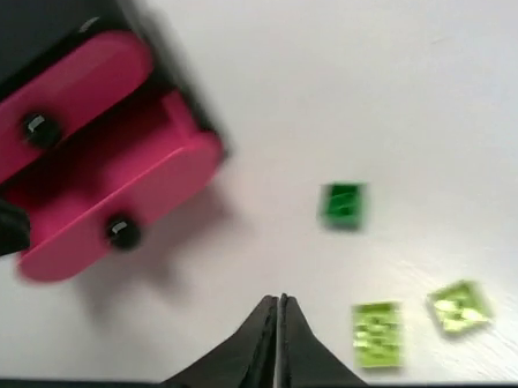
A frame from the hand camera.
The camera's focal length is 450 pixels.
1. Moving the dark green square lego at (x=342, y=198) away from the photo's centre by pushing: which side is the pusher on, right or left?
Left.
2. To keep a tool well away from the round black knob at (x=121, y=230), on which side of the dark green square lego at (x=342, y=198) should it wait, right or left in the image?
Right.
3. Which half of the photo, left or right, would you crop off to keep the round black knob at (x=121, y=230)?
Right.
